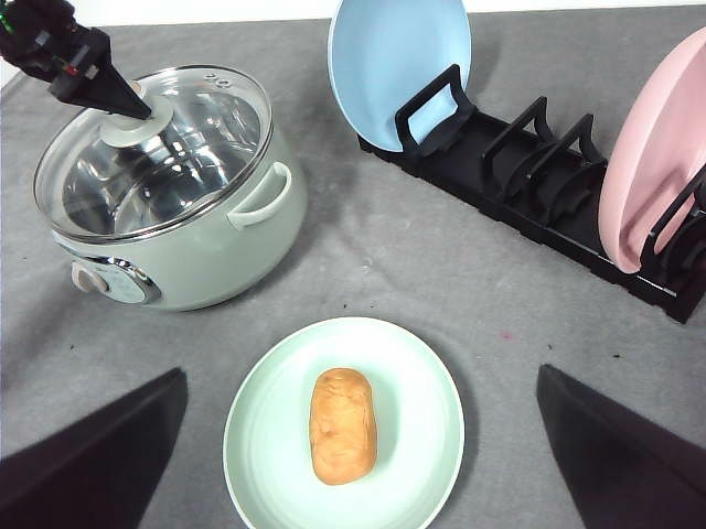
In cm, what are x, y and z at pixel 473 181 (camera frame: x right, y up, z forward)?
(12.2, 9.0, 55.0)

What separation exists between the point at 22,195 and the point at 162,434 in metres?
0.763

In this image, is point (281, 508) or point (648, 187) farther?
point (648, 187)

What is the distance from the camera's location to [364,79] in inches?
21.69

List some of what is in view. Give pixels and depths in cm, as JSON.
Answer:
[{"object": "green plate", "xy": [265, 440], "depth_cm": 43.1}]

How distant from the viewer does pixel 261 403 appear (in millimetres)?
445

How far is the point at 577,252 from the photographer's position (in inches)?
18.68

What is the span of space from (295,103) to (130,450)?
0.679m

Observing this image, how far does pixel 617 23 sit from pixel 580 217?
0.356 meters

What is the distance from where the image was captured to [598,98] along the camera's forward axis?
0.604 m

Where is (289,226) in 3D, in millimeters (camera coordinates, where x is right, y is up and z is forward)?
(-75, 37, 508)

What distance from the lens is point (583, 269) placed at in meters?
0.478

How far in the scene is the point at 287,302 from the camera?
51.9cm

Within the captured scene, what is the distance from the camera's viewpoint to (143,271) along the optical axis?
44.9 cm

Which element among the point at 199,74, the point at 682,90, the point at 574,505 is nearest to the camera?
the point at 574,505

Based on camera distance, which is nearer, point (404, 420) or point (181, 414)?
point (181, 414)

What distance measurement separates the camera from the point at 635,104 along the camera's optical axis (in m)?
0.345

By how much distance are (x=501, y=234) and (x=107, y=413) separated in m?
0.464
